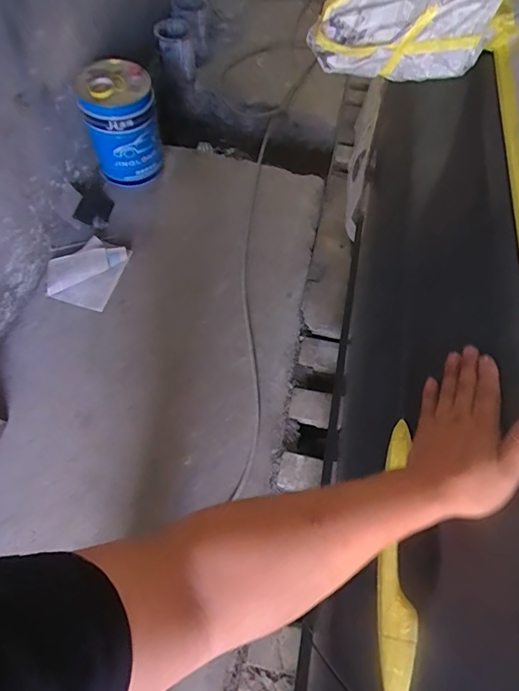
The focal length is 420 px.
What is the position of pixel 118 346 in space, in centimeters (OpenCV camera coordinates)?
(-50.0, 0.4, 150.3)

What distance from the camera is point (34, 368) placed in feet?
4.59

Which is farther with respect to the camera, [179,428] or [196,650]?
[179,428]

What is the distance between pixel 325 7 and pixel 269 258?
3.662 feet

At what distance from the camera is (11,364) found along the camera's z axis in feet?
4.55

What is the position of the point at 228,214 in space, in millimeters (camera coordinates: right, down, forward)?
(-131, -564, 1812)

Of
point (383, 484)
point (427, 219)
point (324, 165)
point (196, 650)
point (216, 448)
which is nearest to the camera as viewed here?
point (196, 650)

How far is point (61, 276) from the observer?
1.52 metres

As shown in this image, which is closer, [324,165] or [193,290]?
[193,290]

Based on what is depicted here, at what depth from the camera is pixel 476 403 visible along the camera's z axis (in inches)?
15.70

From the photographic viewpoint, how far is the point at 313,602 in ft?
1.04

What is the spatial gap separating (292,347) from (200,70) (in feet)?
5.69

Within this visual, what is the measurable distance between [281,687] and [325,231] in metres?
1.55

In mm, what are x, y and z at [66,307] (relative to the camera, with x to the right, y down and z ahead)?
(-694, -137, 1517)

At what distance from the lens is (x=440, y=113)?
0.69m

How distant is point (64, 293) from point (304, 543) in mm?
1458

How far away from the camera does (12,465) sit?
1.26 meters

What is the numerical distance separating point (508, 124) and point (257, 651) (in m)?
1.25

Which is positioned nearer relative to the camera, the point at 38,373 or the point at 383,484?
the point at 383,484

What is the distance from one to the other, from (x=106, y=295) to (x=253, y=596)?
1.45 metres

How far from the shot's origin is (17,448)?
127.5cm

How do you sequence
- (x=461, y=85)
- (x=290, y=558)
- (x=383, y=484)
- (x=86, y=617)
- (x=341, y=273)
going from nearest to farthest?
1. (x=86, y=617)
2. (x=290, y=558)
3. (x=383, y=484)
4. (x=461, y=85)
5. (x=341, y=273)

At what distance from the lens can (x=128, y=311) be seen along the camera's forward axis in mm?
1584
